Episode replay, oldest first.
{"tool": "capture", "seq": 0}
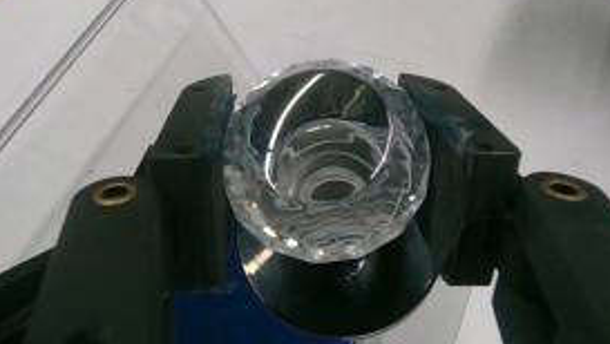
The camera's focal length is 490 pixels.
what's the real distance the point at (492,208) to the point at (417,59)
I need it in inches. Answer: Close to 7.5 inches.
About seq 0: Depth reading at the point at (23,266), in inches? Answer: Depth: 2.9 inches.
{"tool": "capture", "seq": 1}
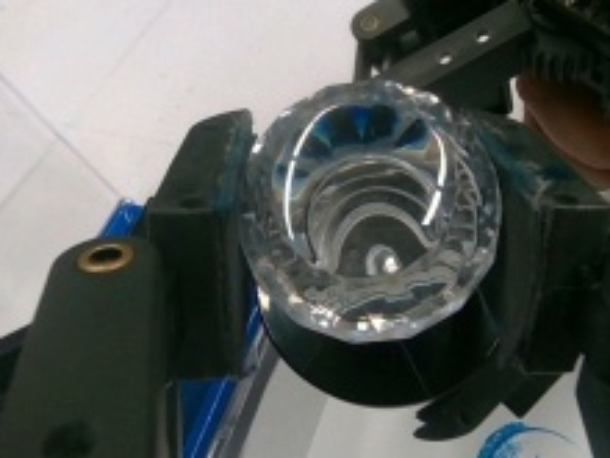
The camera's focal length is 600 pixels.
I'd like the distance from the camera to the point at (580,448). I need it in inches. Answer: I'd estimate 8.1 inches.
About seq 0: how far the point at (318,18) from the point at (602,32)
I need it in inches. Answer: Around 6.1 inches, point to point.
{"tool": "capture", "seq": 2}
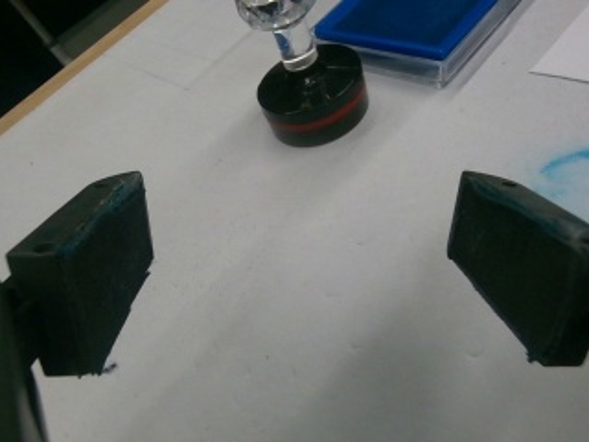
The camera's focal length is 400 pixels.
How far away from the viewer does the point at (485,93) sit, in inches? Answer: Around 7.1 inches.
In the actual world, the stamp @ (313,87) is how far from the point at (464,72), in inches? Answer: It comes to 2.9 inches.
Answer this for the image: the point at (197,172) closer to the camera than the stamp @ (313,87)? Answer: No.
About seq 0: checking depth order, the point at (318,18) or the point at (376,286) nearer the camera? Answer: Going with the point at (376,286).
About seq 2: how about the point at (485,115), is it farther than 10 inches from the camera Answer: No.
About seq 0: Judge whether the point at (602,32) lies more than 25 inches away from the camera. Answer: No.
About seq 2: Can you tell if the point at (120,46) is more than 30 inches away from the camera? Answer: No.
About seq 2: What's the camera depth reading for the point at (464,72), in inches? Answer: Estimated at 7.5 inches.
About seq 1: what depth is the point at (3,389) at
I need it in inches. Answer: 2.9 inches or so.
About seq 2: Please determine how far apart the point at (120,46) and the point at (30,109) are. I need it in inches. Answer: Roughly 3.8 inches in a straight line.
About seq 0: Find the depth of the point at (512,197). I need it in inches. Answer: About 3.3 inches.
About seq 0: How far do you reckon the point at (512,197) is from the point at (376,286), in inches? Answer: About 1.5 inches, straight-line.
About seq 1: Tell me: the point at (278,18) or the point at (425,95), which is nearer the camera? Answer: The point at (425,95), by the look of it.
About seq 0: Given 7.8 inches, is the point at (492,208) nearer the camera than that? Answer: Yes.
